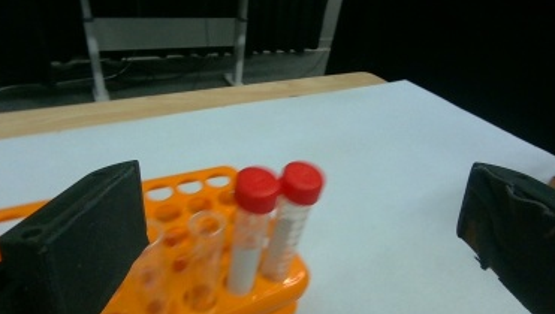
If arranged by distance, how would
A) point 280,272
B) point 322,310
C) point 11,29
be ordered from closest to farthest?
point 280,272 < point 322,310 < point 11,29

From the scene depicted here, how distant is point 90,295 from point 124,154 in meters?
0.298

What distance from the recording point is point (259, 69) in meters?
2.252

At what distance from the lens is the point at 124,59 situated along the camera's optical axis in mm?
1998

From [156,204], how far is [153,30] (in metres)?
1.609

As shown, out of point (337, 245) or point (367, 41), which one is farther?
point (367, 41)

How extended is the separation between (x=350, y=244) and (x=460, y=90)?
38.23 inches

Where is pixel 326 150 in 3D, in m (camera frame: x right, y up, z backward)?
(0.061, 0.008, -0.403)

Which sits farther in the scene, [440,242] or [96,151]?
[96,151]

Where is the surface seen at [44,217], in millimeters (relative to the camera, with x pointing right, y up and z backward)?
(-44, -11, -59)

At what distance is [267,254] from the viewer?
0.603ft

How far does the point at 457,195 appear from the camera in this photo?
368mm

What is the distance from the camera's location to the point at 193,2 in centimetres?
188.6

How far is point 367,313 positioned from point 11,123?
434 millimetres

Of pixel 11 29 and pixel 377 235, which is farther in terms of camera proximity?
pixel 11 29

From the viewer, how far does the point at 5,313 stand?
0.052m

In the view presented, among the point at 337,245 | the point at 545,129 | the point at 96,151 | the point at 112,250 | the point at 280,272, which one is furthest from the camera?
the point at 545,129

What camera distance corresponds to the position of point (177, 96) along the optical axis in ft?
1.632

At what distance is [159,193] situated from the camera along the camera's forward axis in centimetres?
24.3

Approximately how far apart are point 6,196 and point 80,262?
0.279m

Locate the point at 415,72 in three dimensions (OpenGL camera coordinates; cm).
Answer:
(50.0, 30.8, -119.4)

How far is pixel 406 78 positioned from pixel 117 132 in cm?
112.5

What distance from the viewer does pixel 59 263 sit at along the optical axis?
0.056m
